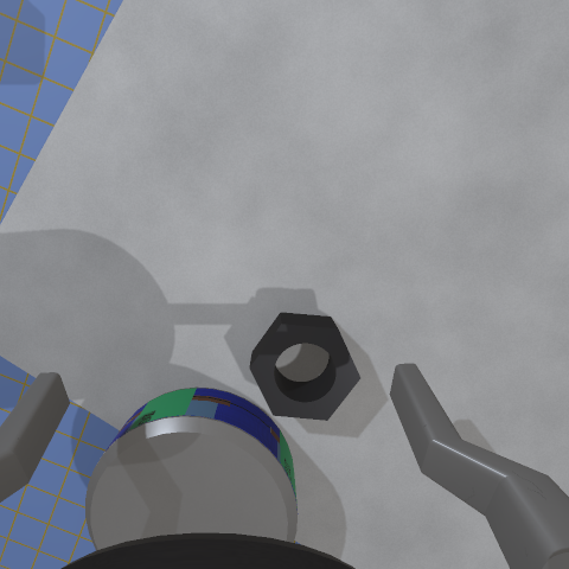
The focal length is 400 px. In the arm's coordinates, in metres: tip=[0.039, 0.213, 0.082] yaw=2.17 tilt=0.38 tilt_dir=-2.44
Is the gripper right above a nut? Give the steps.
Nut: at (312, 391)
Where the gripper would land: (240, 341)
Error right in the image: about 0.031 m
Error up in the image: about -0.019 m
Image right, in the arm's axes = (cos(yaw), sin(yaw)) = (cos(2.17), sin(2.17)) = (-0.564, 0.826)
Image up, in the arm's axes = (-sin(yaw), cos(yaw)) = (-0.826, -0.564)
Move = error right * image right + error up * image up = 0.031 * (-0.564, 0.826) + (-0.019) * (-0.826, -0.564) = (-0.002, 0.036) m
New position = tip + move = (0.039, 0.213) + (-0.002, 0.036) = (0.037, 0.249) m
Length of the move = sqrt((-0.002)^2 + 0.036^2) = 0.036 m
Lined up (within 0.02 m)? 0.036 >= 0.02, so no
